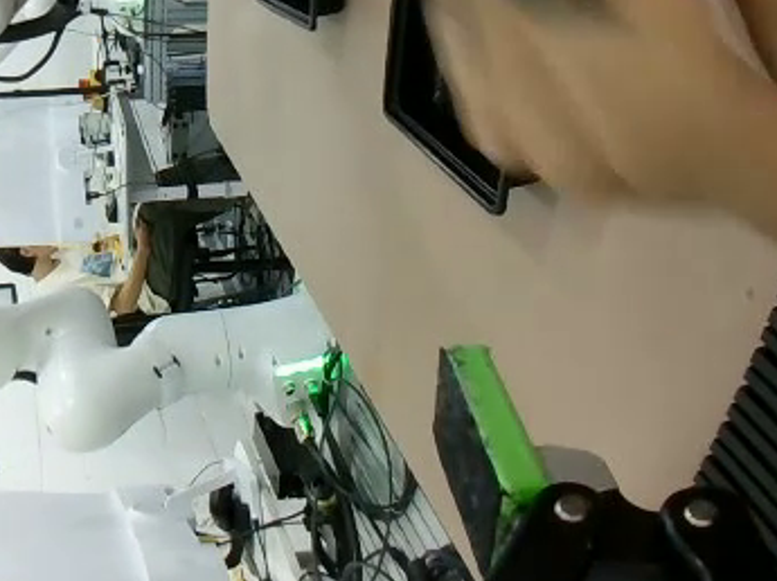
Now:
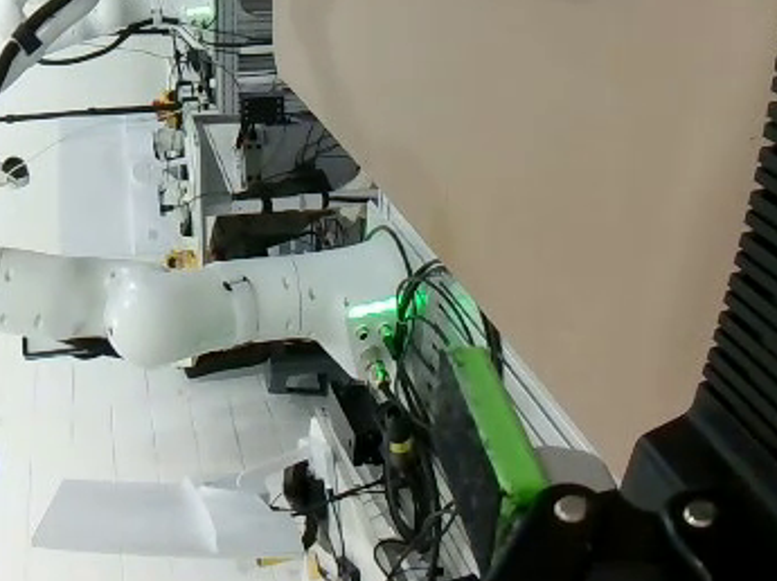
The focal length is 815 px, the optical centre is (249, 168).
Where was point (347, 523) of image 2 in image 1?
[272, 551]
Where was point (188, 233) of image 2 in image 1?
[113, 218]
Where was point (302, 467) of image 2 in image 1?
[228, 490]
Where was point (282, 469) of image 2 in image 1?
[208, 492]
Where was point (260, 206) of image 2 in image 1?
[185, 192]
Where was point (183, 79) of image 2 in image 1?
[110, 59]
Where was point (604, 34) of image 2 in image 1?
[550, 302]
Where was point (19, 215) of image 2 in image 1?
out of view
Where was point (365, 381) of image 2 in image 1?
[292, 429]
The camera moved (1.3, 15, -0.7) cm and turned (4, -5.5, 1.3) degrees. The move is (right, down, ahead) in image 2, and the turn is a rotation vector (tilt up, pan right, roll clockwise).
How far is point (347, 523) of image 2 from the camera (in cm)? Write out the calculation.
Same point in image 1: (272, 551)
Lens distortion: too large to triangulate
Estimated depth ≈ 116.2 cm
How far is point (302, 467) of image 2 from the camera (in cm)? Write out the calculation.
Same point in image 1: (228, 490)
Lens distortion: too large to triangulate
Estimated depth ≈ 127.7 cm
